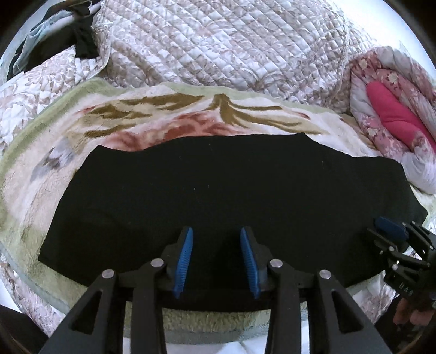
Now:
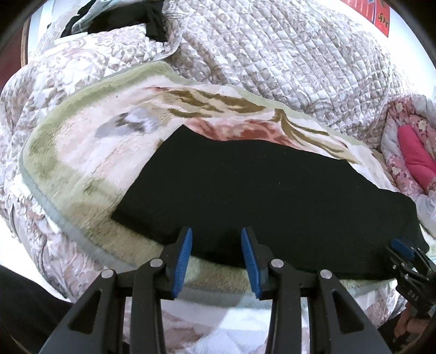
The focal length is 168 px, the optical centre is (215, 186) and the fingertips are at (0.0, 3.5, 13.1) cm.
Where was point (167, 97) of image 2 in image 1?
[87, 119]
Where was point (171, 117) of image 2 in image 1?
[87, 141]
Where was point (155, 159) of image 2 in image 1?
[68, 194]
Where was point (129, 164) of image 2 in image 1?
[49, 204]
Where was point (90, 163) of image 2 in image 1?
[23, 211]
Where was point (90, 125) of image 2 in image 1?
[28, 169]
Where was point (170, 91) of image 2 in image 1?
[92, 111]
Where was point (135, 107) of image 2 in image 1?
[61, 138]
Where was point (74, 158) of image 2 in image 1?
[17, 206]
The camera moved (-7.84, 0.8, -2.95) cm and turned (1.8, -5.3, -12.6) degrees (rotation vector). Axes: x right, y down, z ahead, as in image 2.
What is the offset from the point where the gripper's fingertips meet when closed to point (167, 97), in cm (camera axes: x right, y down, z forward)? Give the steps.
Match in image 1: (87, 119)
Lens distortion: too large to triangulate
Depth by eye ≈ 24.3 cm
Right of the camera ≈ -8.0 cm
Down from the camera ≈ -15.0 cm
Offset = (right, down, depth) − fingertips = (-8.0, -15.0, 24.3) − (0.0, 3.5, 13.1) = (-8.0, -18.5, 11.2) cm
Between the fingers? no
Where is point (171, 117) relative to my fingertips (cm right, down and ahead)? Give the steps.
Match in image 1: (87, 141)
Lens distortion: too large to triangulate
Depth by eye ≈ 22.3 cm
Right of the camera ≈ -6.3 cm
Down from the camera ≈ -10.1 cm
Offset = (right, down, depth) − fingertips = (-6.3, -10.1, 22.3) − (0.0, 3.5, 13.1) = (-6.3, -13.6, 9.2) cm
Between the fingers? no
